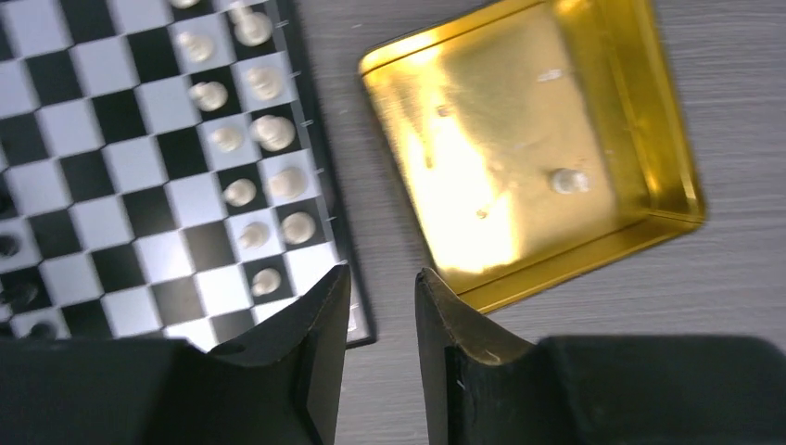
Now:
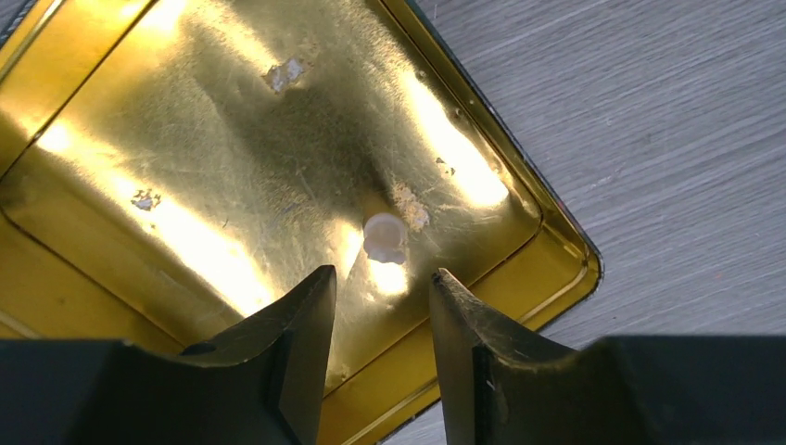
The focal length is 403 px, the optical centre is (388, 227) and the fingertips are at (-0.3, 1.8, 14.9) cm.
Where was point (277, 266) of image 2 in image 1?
[496, 180]
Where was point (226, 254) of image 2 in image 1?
[472, 159]
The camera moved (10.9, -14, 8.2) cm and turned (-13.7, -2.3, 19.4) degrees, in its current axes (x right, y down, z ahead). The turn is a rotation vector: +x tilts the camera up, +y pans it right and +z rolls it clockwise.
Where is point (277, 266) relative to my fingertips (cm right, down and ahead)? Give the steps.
Same point in image 1: (496, 180)
Lens distortion: small
Corrected for the turn = (496, 180) rotated by (13.7, 2.3, -19.4) degrees = (481, 38)
Disparity in y = 38 − 266 = -228 px
Pixels from centre = 38 − 227 = -189 px
Depth = (focal length × move down − pixels from centre × move ahead) / disparity = (403 × (-14) − (-189) × 8.2) / (-228) = (-5642 − (-1549.8)) / (-228) = -4092.2 / (-228) = 17.9 cm
Right of the camera = (x − centre x) × depth / focal length = (277 − 388) × 17.9 / 403 = -4.9 cm
Down from the camera = (y − centre y) × depth / focal length = (266 − 227) × 17.9 / 403 = 1.7 cm
Offset = (right, down, depth) − fingertips = (-4.9, 1.7, 17.9) − (-0.3, 1.8, 14.9) = (-4.6, -0.1, 3.0) cm
Is that point where the fingertips would close? no
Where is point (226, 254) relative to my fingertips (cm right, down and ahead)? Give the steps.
Same point in image 1: (472, 159)
Lens distortion: small
Corrected for the turn = (472, 159) rotated by (13.7, 2.3, -19.4) degrees = (449, 24)
Disparity in y = 24 − 254 = -230 px
Pixels from centre = 24 − 227 = -203 px
Depth = (focal length × move down − pixels from centre × move ahead) / disparity = (403 × (-14) − (-203) × 8.2) / (-230) = (-5642 − (-1664.6)) / (-230) = -3977.4 / (-230) = 17.3 cm
Right of the camera = (x − centre x) × depth / focal length = (226 − 388) × 17.3 / 403 = -7.0 cm
Down from the camera = (y − centre y) × depth / focal length = (254 − 227) × 17.3 / 403 = 1.2 cm
Offset = (right, down, depth) − fingertips = (-7.0, 1.2, 17.3) − (-0.3, 1.8, 14.9) = (-6.7, -0.6, 2.4) cm
Is that point where the fingertips would close? no
